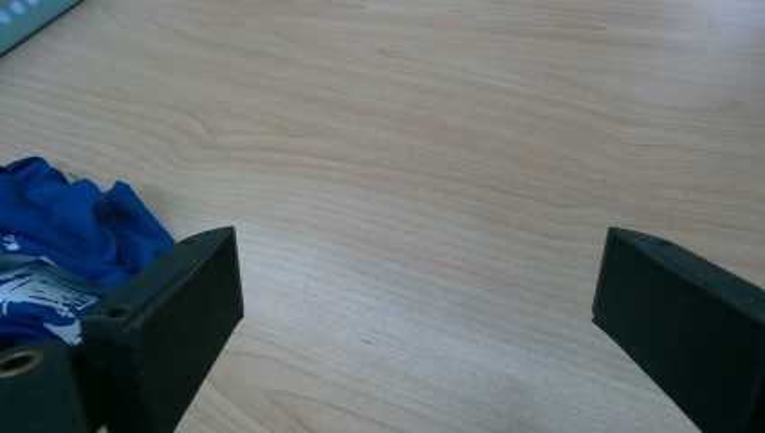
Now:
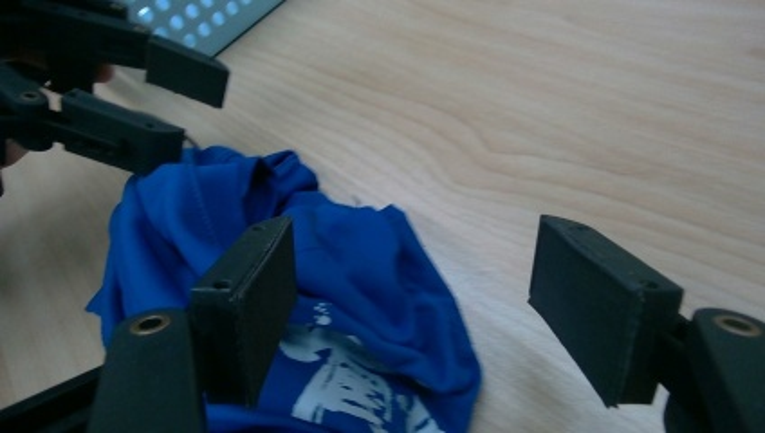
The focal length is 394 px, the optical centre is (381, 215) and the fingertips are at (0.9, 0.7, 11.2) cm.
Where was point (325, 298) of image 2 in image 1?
[15, 233]
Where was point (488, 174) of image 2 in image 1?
[208, 151]
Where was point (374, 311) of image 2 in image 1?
[73, 243]
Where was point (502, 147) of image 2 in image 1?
[220, 130]
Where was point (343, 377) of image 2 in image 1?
[38, 286]
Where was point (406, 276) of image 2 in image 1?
[122, 226]
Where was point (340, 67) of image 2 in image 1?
[94, 85]
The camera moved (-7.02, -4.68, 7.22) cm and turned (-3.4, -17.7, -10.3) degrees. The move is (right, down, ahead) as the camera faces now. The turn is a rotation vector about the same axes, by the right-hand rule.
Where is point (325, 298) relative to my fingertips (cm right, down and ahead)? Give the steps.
Match in image 1: (15, 233)
Lens distortion: small
Without the rotation = (15, 233) rotated by (3.4, 17.7, 10.3) degrees = (198, 165)
Shift in y = 165 − 298 = -133 px
Pixels from centre = 165 − 215 = -50 px
Depth = (focal length × move down − pixels from centre × move ahead) / shift = (394 × (-4.68) − (-50) × 7.22) / (-133) = (-1843.92 − (-361)) / (-133) = -1482.92 / (-133) = 11.1 cm
Right of the camera = (x − centre x) × depth / focal length = (325 − 381) × 11.1 / 394 = -1.6 cm
Down from the camera = (y − centre y) × depth / focal length = (298 − 215) × 11.1 / 394 = 2.3 cm
Offset = (right, down, depth) − fingertips = (-1.6, 2.3, 11.1) − (0.9, 0.7, 11.2) = (-2.5, 1.6, -0.1) cm
Is that point where the fingertips would close? maybe
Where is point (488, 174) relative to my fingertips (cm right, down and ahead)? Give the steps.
Match in image 1: (208, 151)
Lens distortion: small
Without the rotation = (208, 151) rotated by (3.4, 17.7, 10.3) degrees = (353, 115)
Shift in x = 353 − 488 = -135 px
Pixels from centre = 353 − 381 = -28 px
Depth = (focal length × move right − pixels from centre × move ahead) / shift = (394 × (-7.02) − (-28) × 7.22) / (-135) = (-2765.88 − (-202.16)) / (-135) = -2563.72 / (-135) = 19.0 cm
Right of the camera = (x − centre x) × depth / focal length = (488 − 381) × 19.0 / 394 = 5.2 cm
Down from the camera = (y − centre y) × depth / focal length = (174 − 215) × 19.0 / 394 = -2.0 cm
Offset = (right, down, depth) − fingertips = (5.2, -2.0, 19.0) − (0.9, 0.7, 11.2) = (4.3, -2.7, 7.8) cm
Is that point where the fingertips would close? no
